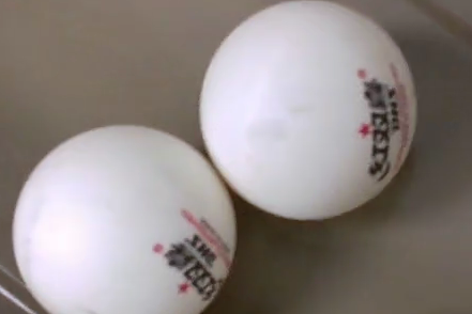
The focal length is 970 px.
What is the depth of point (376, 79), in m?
0.17
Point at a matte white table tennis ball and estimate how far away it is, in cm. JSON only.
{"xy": [308, 88], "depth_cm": 16.4}
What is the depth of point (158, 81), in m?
0.20
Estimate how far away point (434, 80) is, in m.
0.20
